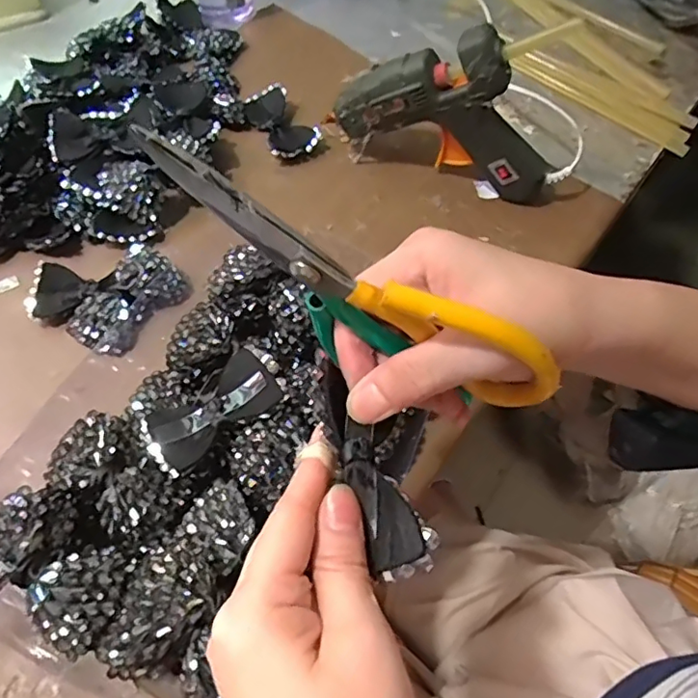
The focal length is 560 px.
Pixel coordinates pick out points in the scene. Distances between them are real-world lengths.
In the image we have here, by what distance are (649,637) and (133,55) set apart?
0.692 meters

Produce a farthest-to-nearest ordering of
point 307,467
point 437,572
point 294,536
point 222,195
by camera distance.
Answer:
point 437,572
point 307,467
point 294,536
point 222,195

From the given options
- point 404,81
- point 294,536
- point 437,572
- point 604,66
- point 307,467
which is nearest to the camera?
point 294,536

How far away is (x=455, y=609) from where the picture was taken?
0.504 metres

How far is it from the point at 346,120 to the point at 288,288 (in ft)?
0.685

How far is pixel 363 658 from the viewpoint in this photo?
17.1 centimetres

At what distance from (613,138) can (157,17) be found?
50.8cm

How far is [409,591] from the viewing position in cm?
52.4

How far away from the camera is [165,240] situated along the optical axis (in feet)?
1.603

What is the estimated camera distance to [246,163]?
0.543 m

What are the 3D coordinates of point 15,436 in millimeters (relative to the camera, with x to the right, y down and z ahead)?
(-236, 62, 398)

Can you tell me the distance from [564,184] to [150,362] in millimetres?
422

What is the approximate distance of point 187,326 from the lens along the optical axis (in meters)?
0.407

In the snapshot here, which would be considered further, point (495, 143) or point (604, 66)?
point (604, 66)

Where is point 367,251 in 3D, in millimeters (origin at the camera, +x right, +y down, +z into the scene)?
(17, -88, 507)

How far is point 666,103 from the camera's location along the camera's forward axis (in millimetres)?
636

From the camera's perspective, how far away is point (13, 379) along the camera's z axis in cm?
41.9

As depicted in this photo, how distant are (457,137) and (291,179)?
0.158 meters

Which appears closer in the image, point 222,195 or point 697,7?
point 222,195

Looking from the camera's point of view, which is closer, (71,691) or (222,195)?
(222,195)

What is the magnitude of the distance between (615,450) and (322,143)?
40.1cm

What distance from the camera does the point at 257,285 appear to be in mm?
410

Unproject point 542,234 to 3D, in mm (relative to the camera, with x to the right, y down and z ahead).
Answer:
(175, -103, 509)
